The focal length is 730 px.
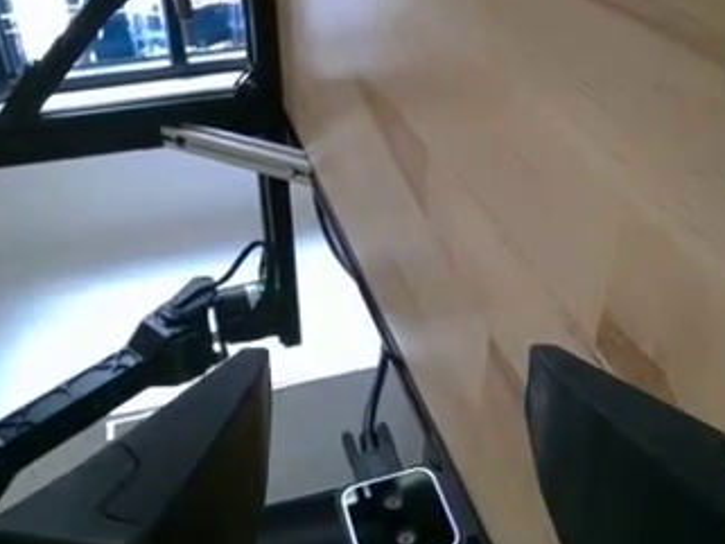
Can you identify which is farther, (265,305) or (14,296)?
(14,296)

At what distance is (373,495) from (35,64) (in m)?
0.481

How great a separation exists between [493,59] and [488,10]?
1.5 cm

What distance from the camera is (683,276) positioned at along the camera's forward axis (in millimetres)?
156

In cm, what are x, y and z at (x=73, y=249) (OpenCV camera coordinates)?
(-134.2, -10.5, 333.6)

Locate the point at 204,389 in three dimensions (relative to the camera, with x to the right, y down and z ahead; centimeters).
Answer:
(-1.9, 1.4, 8.8)

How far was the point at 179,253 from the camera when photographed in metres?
3.285

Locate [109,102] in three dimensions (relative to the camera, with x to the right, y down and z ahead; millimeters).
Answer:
(-227, -152, 642)

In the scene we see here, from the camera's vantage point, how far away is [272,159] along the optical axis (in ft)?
1.980

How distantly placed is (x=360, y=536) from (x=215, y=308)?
561mm

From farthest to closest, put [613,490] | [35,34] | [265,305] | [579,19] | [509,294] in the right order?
1. [35,34]
2. [265,305]
3. [509,294]
4. [579,19]
5. [613,490]

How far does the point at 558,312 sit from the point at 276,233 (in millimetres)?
589

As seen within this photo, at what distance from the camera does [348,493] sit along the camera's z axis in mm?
334

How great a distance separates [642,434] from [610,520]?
0.038 feet

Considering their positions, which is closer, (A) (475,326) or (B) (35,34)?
(A) (475,326)

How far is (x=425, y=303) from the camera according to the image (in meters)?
0.330

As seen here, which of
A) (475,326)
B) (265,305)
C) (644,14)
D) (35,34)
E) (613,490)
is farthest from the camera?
(35,34)

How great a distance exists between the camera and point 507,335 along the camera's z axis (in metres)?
0.250

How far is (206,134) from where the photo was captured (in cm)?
63.4

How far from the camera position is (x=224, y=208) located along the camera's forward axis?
11.114ft

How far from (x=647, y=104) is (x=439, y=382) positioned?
0.199 metres

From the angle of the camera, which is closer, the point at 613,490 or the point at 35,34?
the point at 613,490

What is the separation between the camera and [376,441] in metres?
0.383
